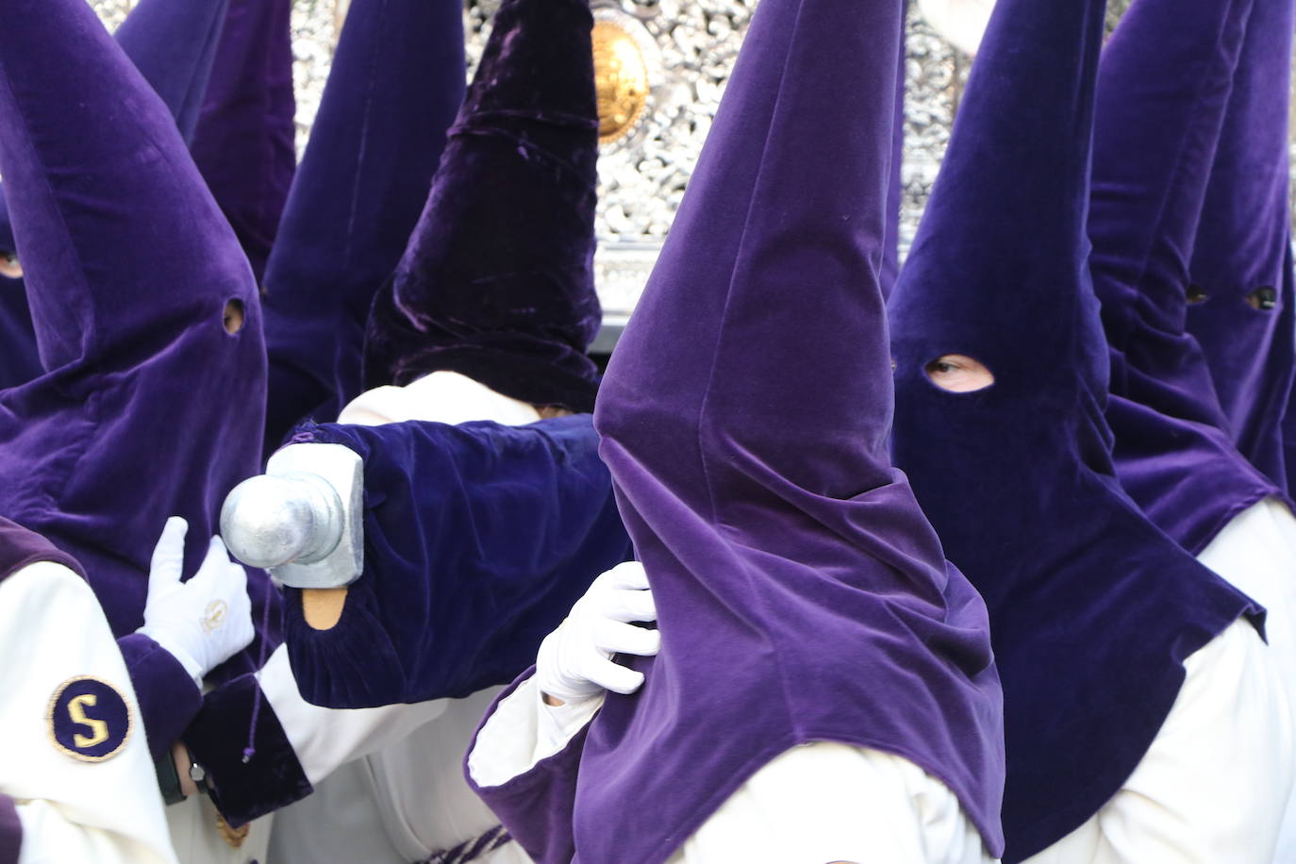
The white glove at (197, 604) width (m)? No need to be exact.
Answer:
0.1 m.
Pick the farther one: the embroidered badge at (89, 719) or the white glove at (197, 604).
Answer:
The white glove.
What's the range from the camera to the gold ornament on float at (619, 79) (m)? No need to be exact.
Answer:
2.9 m.
